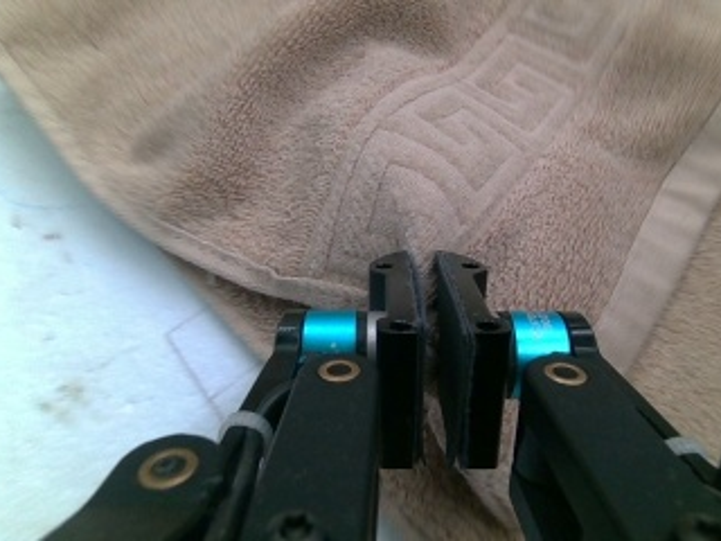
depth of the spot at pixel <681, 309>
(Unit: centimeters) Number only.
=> 13.0
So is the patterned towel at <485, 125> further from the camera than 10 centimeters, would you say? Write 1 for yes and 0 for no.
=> 1
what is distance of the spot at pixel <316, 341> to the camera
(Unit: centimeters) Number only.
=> 8.4
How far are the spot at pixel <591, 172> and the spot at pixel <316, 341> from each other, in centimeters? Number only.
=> 11.6
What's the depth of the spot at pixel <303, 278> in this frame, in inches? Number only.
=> 4.8
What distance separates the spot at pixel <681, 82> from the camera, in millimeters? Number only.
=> 166
